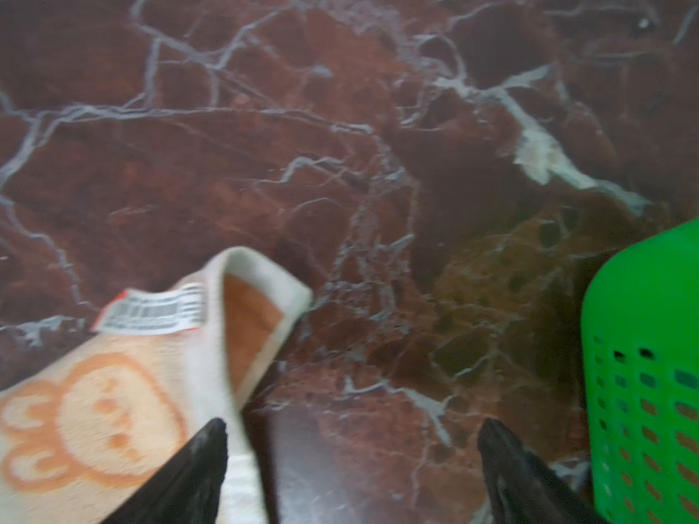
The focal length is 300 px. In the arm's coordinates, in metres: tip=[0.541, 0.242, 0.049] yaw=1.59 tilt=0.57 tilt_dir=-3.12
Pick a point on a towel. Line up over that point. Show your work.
Towel: at (53, 450)
Going straight down, the gripper lands at: (346, 396)
Error right in the image: about -0.111 m
Error up in the image: about -0.013 m
Image right, in the arm's axes = (cos(yaw), sin(yaw)) = (cos(1.59), sin(1.59)) = (-0.019, 1.000)
Image up, in the arm's axes = (-sin(yaw), cos(yaw)) = (-1.000, -0.019)
Move = error right * image right + error up * image up = -0.111 * (-0.019, 1.000) + (-0.013) * (-1.000, -0.019) = (0.015, -0.111) m
Target = tip + move = (0.541, 0.242) + (0.015, -0.111) = (0.556, 0.131) m
Length of the move = sqrt(0.015^2 + (-0.111)^2) = 0.112 m
Already lined up (within 0.02 m)? 0.112 >= 0.02, so no
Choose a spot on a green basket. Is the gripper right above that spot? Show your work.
Green basket: at (662, 355)
Going straight down, the gripper lands at: (346, 396)
Error right in the image: about 0.087 m
Error up in the image: about 0.024 m
Image right, in the arm's axes = (cos(yaw), sin(yaw)) = (cos(1.59), sin(1.59)) = (-0.019, 1.000)
Image up, in the arm's axes = (-sin(yaw), cos(yaw)) = (-1.000, -0.019)
Move = error right * image right + error up * image up = 0.087 * (-0.019, 1.000) + 0.024 * (-1.000, -0.019) = (-0.026, 0.087) m
Target = tip + move = (0.541, 0.242) + (-0.026, 0.087) = (0.515, 0.329) m
Length of the move = sqrt((-0.026)^2 + 0.087^2) = 0.091 m
Lined up (within 0.02 m)? 0.091 >= 0.02, so no
